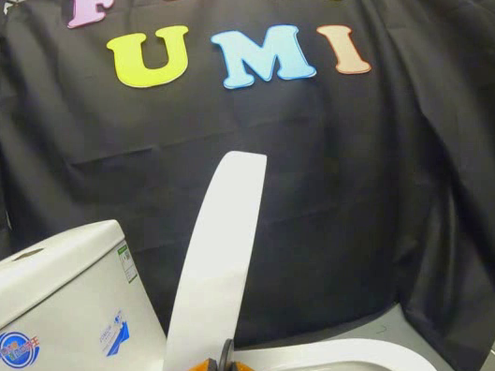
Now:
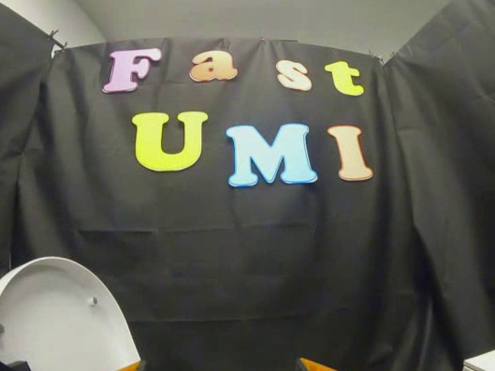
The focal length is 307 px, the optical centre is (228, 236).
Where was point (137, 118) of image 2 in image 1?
[111, 43]
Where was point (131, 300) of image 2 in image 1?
[142, 225]
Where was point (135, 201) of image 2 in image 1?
[126, 122]
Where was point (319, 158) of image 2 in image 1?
[314, 55]
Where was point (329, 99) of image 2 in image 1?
[312, 4]
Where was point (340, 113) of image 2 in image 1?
[326, 15]
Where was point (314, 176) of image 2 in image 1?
[313, 71]
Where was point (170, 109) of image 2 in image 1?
[146, 28]
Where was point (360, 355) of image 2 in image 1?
[387, 252]
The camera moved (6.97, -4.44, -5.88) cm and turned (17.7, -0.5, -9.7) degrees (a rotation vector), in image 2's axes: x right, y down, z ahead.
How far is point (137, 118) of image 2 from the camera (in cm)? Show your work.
Same point in image 1: (111, 43)
Lens distortion: too large to triangulate
Depth ≈ 131.5 cm
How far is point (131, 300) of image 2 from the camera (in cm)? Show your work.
Same point in image 1: (142, 225)
Lens distortion: too large to triangulate
Depth ≈ 115.4 cm
